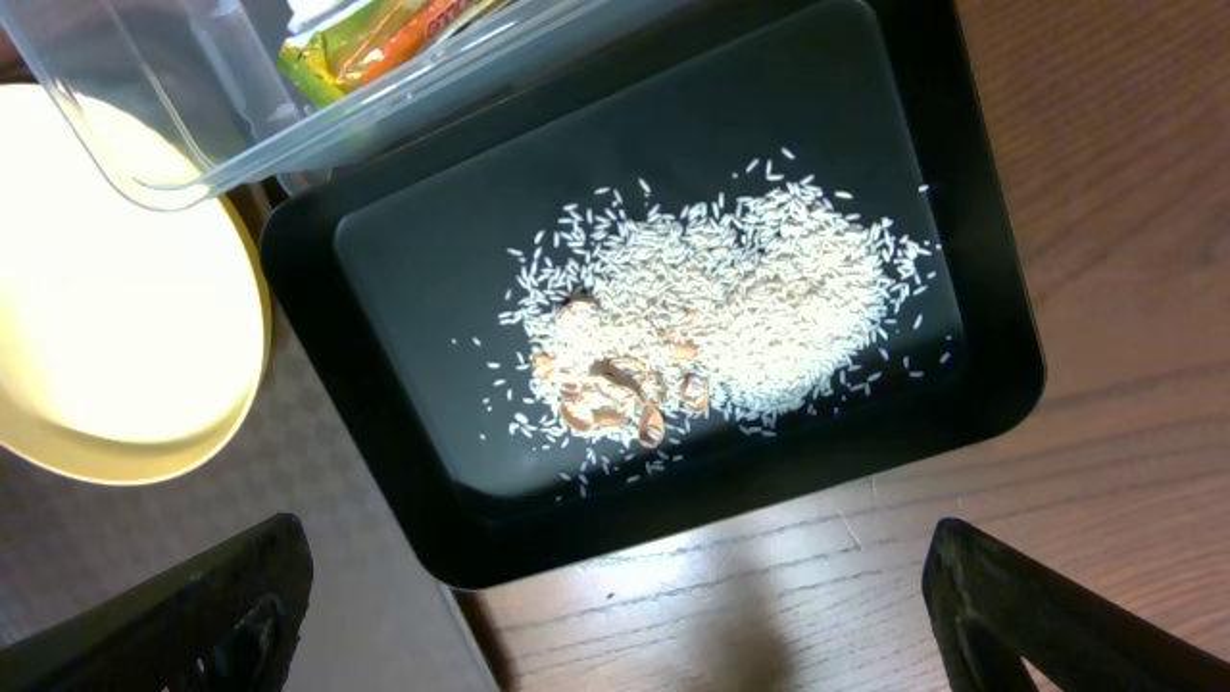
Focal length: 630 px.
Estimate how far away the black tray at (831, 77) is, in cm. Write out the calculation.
Real size ~ 27.4 cm
Edges: (324, 378), (994, 177)
Size in pixels = sqrt((994 - 324)**2 + (378 - 177)**2) = 700 px
Distance from the camera = focal length * real size / size in pixels = 630 * 27.4 / 700 = 24.7 cm
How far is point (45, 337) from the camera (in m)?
0.31
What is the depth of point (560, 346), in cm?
28.5
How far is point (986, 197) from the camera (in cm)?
22.4
